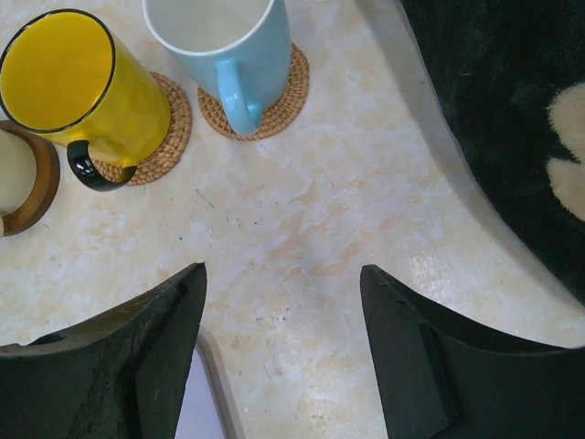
What distance separates the blue cup at <229, 47> from the camera? Use millimetres. Tell me briefly.

Roughly 196 millimeters from the viewpoint.

Give the depth of the surface at <335, 65> relative to the camera. Use millimetres. Tell me briefly.

302 millimeters or so.

Estimate the camera's range to the surface at <139, 207>. Use millimetres. Tell me briefly.

About 310 millimeters.

which is deeper the surface at <457, 128> or the surface at <278, 149>
Tell me briefly.

The surface at <278, 149>.

What distance separates the surface at <333, 301> from the camera? Use millimetres. Tell me briefly.

Approximately 274 millimeters.

